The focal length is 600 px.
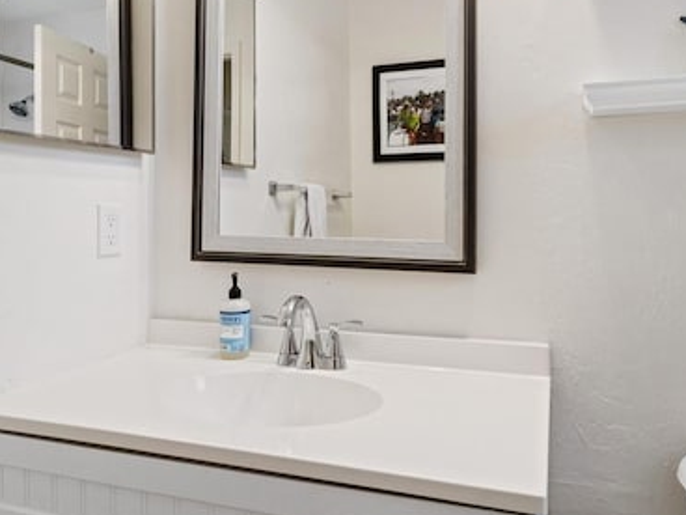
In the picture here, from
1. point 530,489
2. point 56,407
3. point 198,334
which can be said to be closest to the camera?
point 530,489

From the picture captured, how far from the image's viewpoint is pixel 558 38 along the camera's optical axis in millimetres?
1178

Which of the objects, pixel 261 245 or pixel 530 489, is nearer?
pixel 530 489

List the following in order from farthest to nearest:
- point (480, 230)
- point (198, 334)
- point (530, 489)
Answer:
1. point (198, 334)
2. point (480, 230)
3. point (530, 489)

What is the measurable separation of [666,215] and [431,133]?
19.0 inches

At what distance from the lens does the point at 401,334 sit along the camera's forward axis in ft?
4.33

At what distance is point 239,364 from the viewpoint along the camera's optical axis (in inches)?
52.6

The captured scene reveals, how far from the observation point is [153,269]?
60.5 inches

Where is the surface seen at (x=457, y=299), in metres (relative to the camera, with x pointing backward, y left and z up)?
(-1.28, -0.24, -0.09)

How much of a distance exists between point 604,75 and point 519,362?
0.59 m

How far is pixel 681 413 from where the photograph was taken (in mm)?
1134

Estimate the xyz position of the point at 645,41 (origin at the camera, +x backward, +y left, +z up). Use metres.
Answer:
(-1.12, -0.58, 0.41)

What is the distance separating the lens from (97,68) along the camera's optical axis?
4.20 ft

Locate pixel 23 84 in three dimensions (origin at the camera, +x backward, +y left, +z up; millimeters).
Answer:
(-1113, 593, 322)

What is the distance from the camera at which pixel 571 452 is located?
1.20 metres

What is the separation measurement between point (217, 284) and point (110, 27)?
63cm

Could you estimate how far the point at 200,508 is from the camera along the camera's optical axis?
903mm

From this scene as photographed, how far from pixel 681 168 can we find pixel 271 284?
0.90 meters

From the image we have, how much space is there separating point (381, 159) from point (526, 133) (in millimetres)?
306

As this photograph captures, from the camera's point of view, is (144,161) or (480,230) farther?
(144,161)

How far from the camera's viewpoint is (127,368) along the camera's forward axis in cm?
131

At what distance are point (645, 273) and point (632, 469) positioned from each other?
376 millimetres

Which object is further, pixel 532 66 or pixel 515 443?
pixel 532 66
